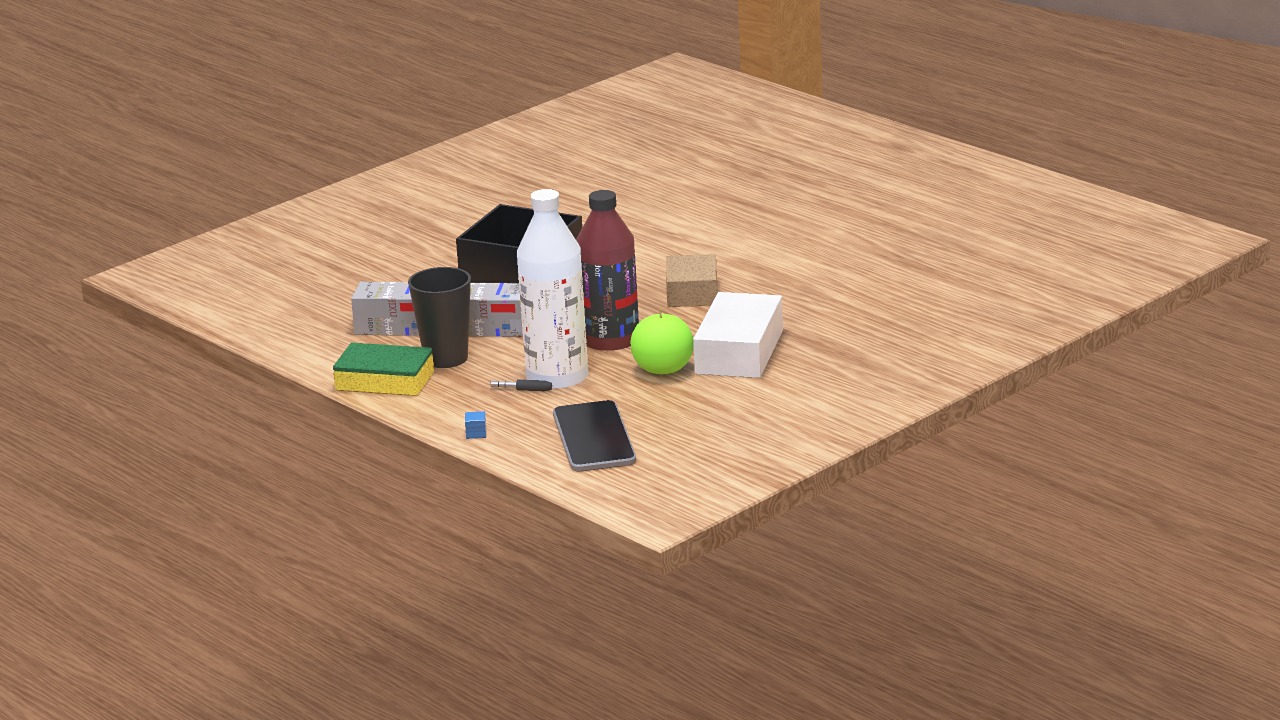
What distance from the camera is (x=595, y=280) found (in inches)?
139.03

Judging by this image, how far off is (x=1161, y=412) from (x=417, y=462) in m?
1.238

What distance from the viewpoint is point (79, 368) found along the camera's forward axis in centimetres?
568.7

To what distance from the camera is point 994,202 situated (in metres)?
3.886

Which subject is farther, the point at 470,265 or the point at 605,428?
the point at 470,265

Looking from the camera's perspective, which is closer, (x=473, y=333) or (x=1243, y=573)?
(x=473, y=333)

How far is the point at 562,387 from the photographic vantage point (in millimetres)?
3488

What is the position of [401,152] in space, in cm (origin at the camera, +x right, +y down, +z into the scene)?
(-48.7, -42.4, 653.5)

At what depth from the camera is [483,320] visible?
3606 millimetres

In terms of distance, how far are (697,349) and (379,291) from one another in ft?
1.283

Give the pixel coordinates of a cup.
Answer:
[442, 313]

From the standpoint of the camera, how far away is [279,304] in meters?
3.723

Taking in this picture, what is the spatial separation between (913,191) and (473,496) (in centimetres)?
145.1

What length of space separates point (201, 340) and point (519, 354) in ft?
1.239

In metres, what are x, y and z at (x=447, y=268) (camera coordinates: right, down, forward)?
(-0.214, -0.102, 3.555)

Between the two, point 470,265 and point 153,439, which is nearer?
point 470,265

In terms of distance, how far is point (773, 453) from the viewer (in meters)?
3.324

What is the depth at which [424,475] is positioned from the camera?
5.251 meters
